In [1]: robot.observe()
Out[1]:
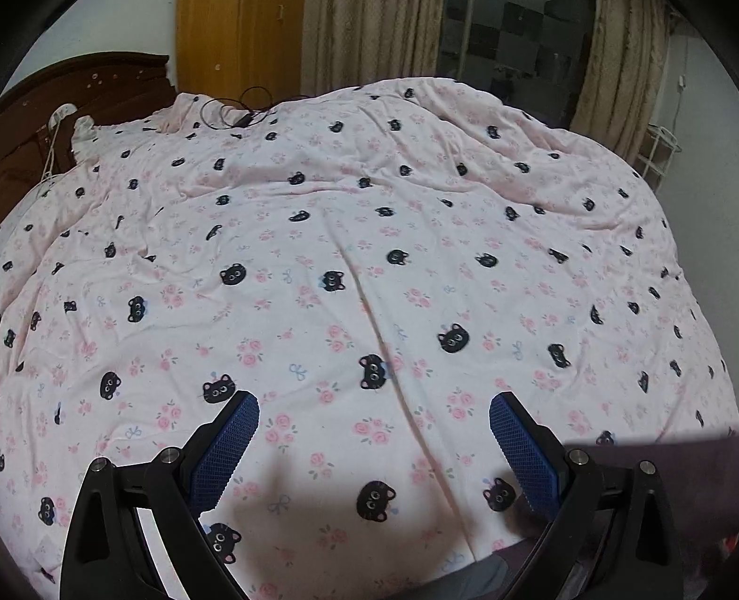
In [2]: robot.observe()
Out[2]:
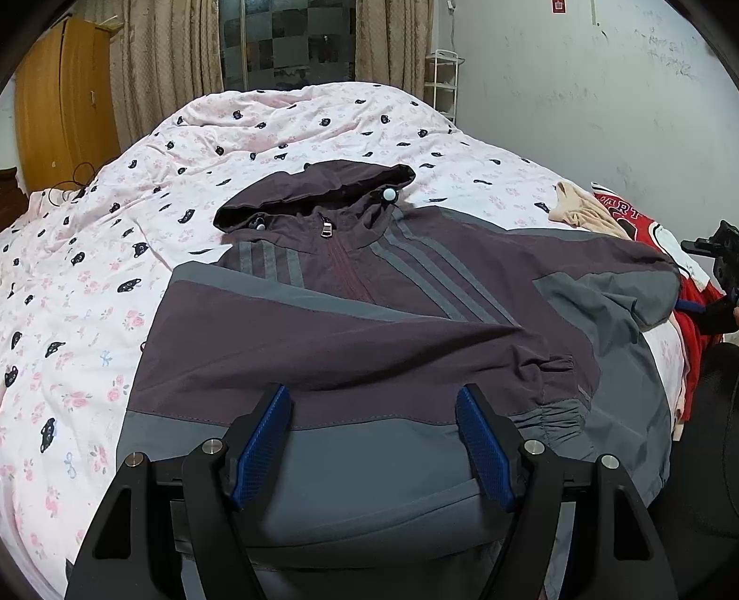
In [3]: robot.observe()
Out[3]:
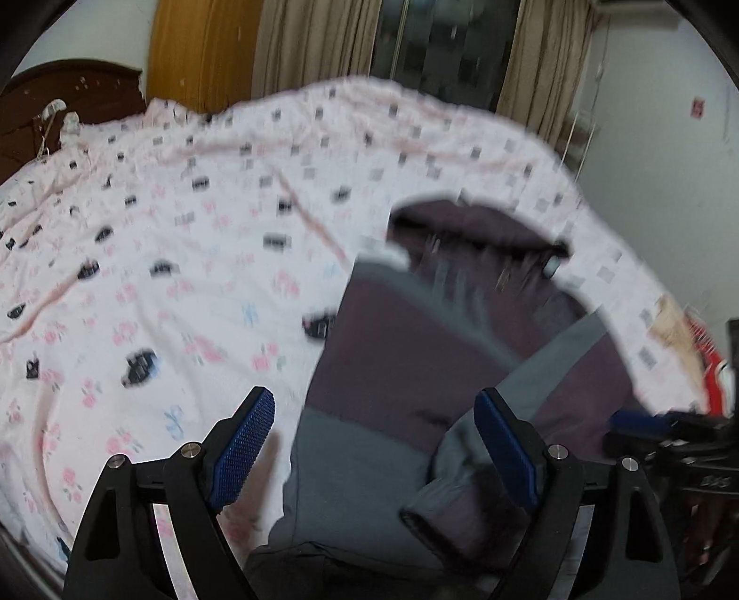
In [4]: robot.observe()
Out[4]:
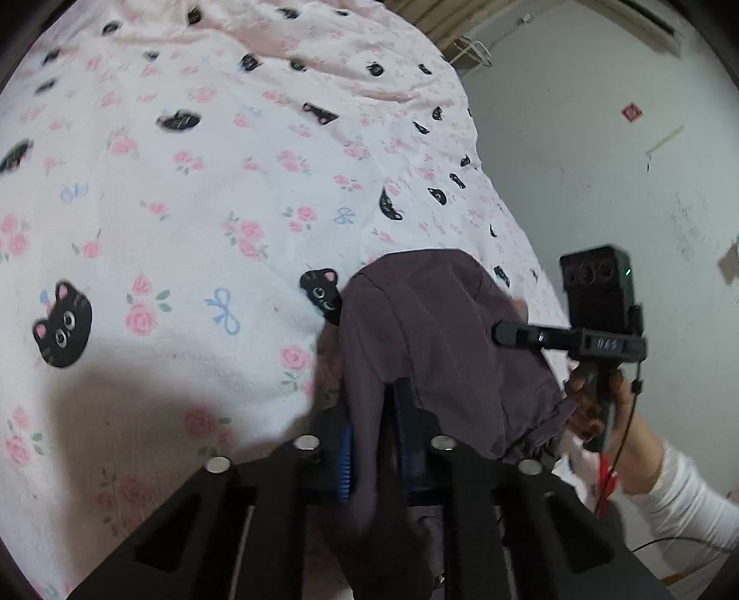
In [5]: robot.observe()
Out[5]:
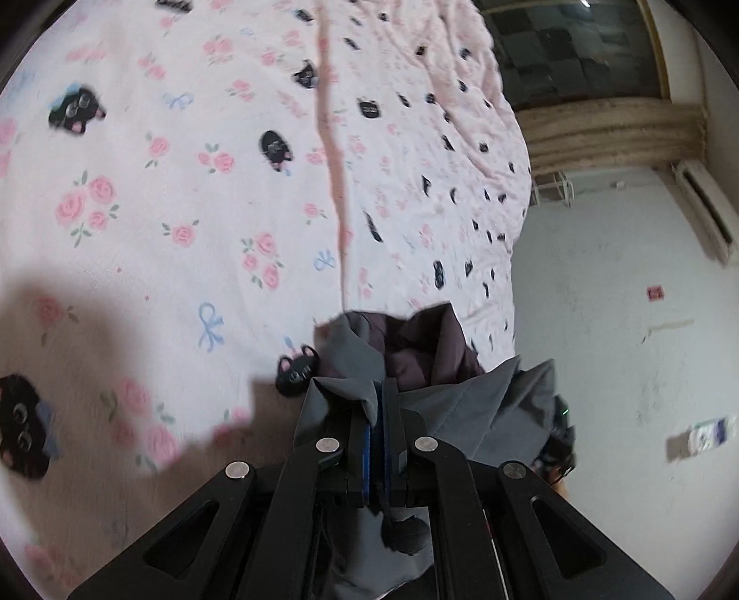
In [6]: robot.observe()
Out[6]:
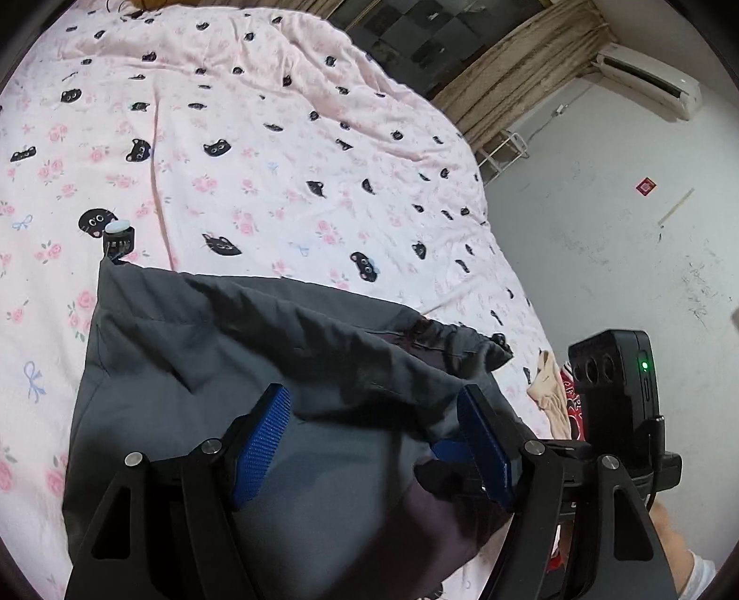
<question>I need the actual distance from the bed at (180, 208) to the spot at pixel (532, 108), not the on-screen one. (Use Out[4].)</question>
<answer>176.9 cm</answer>
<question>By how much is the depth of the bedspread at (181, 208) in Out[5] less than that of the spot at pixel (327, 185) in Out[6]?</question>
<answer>23.7 cm</answer>
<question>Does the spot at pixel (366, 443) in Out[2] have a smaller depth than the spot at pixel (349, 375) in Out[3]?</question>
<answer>Yes</answer>
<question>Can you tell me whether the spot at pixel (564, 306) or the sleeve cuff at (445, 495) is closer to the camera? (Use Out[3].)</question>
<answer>The sleeve cuff at (445, 495)</answer>
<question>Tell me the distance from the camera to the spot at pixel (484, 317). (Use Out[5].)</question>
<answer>51.1 cm</answer>
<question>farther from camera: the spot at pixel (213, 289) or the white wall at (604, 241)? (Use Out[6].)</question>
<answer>The white wall at (604, 241)</answer>
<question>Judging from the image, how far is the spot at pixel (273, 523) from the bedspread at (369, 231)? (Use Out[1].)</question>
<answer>36.7 cm</answer>
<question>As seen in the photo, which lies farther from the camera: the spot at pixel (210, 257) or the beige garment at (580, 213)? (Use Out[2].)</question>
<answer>The beige garment at (580, 213)</answer>
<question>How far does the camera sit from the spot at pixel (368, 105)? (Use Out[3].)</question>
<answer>71.3 cm</answer>
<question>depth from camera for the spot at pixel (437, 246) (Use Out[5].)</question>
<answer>34.5 cm</answer>
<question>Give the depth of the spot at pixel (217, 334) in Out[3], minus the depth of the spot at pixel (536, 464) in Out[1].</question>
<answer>11.2 cm</answer>
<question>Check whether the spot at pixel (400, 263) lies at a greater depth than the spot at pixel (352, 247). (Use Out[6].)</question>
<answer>Yes</answer>
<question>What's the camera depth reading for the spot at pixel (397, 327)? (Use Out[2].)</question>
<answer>14.1 cm</answer>
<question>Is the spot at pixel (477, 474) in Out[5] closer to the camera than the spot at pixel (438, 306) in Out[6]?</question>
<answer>Yes</answer>
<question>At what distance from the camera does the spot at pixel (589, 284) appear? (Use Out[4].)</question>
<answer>22.2 cm</answer>
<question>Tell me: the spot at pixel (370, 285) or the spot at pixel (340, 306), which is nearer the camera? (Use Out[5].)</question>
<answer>The spot at pixel (340, 306)</answer>
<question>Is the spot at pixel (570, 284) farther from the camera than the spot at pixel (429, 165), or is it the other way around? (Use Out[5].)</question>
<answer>The spot at pixel (570, 284)</answer>
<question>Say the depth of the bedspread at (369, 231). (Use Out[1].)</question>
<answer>40.6 cm</answer>
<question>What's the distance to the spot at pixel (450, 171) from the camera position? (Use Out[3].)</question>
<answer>59.9 cm</answer>
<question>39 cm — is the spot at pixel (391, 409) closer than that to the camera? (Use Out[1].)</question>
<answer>Yes</answer>
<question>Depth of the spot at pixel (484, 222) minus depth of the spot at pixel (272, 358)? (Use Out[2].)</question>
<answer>16.1 cm</answer>
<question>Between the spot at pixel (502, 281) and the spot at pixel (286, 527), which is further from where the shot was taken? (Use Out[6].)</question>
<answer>The spot at pixel (502, 281)</answer>
